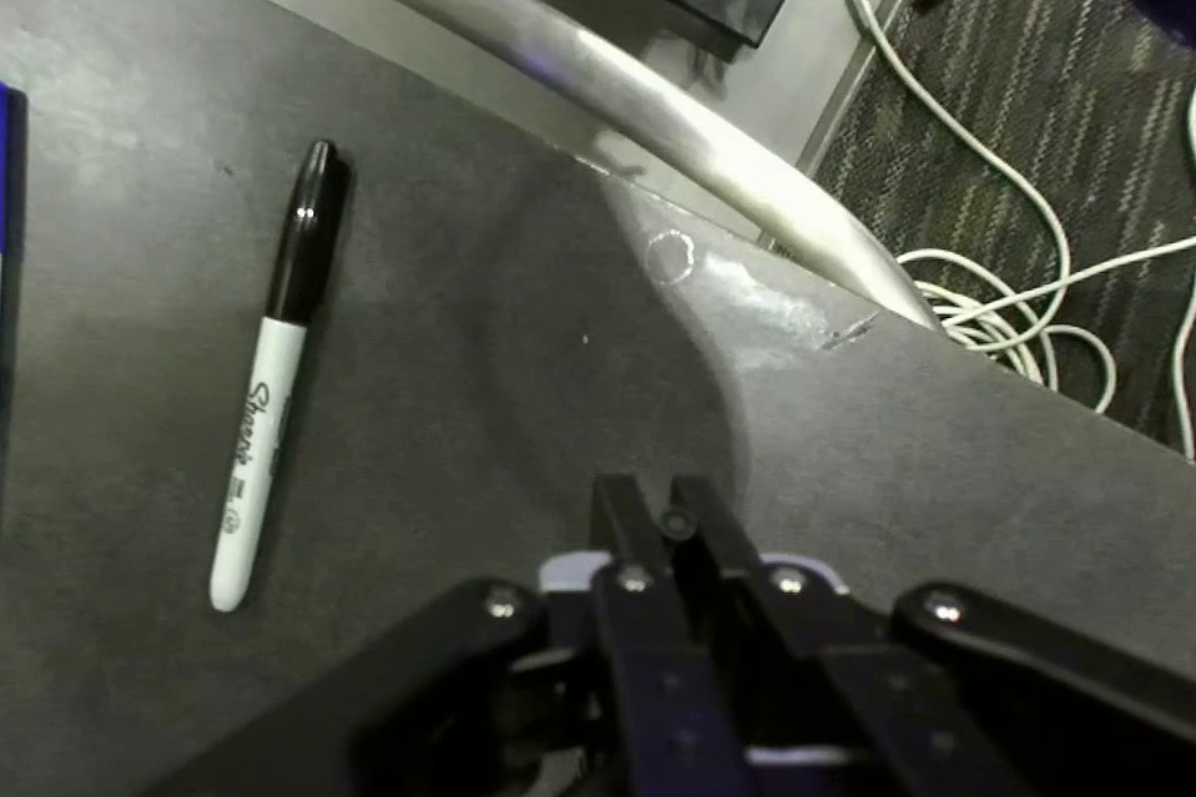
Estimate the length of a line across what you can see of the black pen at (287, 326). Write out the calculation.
Physical size ≈ 13.4 cm
Opposite edges: (219, 609), (332, 144)
Apparent size = √((332 − 219)² + (609 − 144)²) = 479 px
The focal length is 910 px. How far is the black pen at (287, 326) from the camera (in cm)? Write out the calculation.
Depth = focal length × physical size ÷ apparent size = 910 × 13.4 ÷ 479 = 25.5 cm
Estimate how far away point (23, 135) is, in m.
0.257
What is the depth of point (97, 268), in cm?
26.1
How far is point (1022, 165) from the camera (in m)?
1.079
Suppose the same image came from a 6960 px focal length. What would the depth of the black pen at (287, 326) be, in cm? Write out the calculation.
Depth = focal length × physical size ÷ apparent size = 6960 × 13.4 ÷ 479 = 194.7 cm
